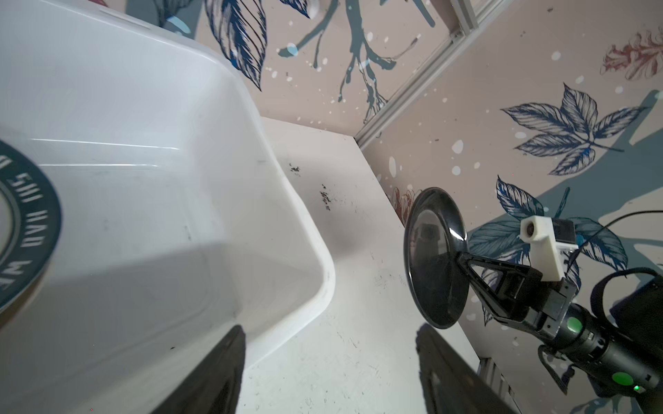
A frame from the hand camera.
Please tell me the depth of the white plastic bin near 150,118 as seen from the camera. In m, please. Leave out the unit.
0.299
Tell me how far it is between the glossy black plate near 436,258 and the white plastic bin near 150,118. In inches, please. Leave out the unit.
15.8
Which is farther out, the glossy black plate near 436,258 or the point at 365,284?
point at 365,284
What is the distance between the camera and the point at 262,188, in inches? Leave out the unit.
10.5
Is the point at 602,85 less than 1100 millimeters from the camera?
Yes.
